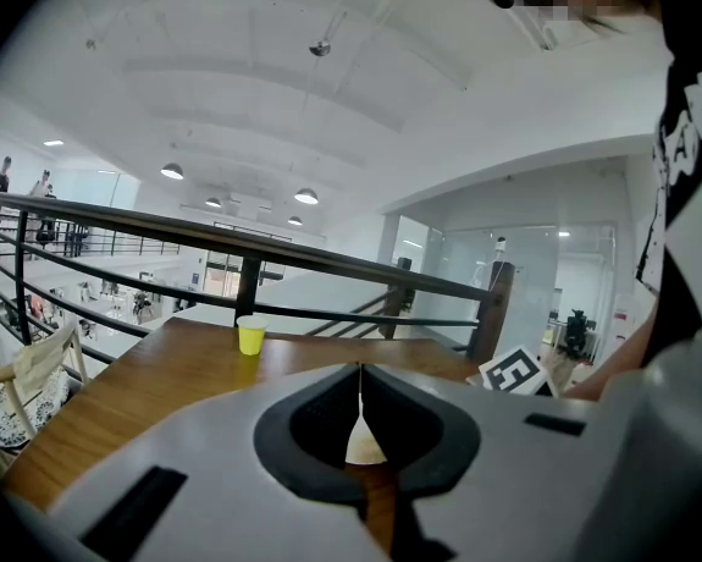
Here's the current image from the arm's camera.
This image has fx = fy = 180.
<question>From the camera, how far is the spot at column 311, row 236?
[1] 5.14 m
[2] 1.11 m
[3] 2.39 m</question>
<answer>[1] 5.14 m</answer>
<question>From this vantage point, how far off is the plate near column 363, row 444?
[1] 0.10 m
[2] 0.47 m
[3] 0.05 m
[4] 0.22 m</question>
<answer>[4] 0.22 m</answer>
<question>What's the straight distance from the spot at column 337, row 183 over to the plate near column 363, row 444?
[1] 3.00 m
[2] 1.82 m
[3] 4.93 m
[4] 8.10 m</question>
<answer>[3] 4.93 m</answer>
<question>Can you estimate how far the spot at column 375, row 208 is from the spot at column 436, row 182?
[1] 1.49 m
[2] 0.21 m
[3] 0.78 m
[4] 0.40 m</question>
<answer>[1] 1.49 m</answer>
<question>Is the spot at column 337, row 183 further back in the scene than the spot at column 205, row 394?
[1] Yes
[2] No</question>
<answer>[1] Yes</answer>
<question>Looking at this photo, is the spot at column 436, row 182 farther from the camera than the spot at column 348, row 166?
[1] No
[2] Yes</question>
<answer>[1] No</answer>
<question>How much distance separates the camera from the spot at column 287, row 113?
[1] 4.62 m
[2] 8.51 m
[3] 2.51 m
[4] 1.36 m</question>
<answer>[3] 2.51 m</answer>
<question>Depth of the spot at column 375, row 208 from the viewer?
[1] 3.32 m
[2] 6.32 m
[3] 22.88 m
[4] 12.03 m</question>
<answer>[1] 3.32 m</answer>
